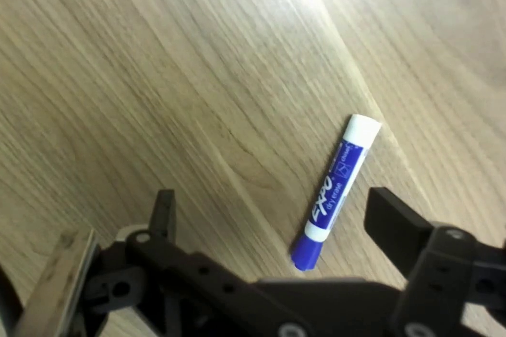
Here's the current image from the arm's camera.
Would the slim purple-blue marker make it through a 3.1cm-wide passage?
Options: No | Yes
Yes
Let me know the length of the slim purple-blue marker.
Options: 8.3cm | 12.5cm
12.5cm
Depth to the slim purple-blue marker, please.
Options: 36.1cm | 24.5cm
24.5cm
